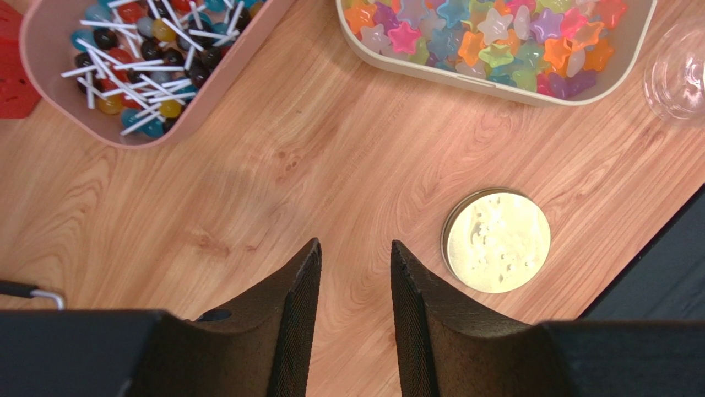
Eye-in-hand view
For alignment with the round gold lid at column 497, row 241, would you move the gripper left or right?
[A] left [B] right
B

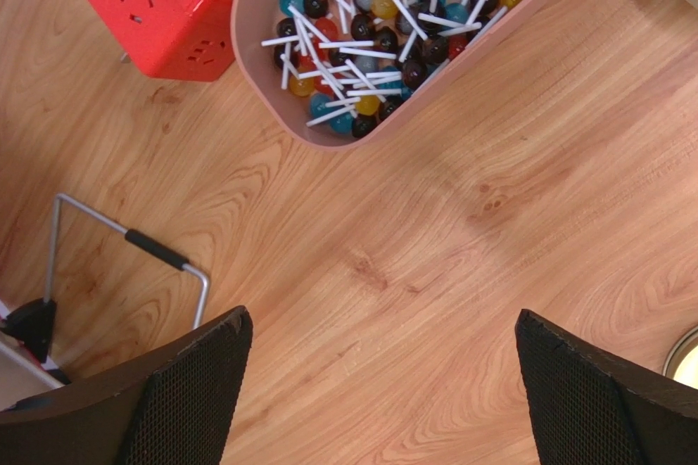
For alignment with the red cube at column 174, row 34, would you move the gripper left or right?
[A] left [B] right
A

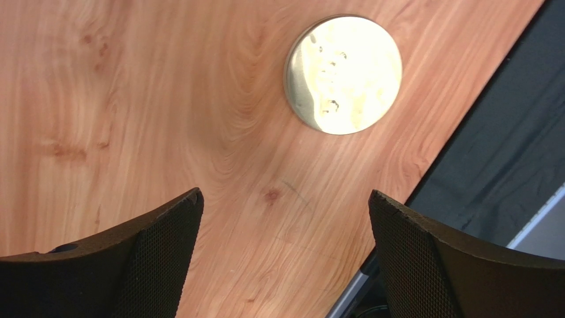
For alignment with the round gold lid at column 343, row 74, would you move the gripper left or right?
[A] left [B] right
B

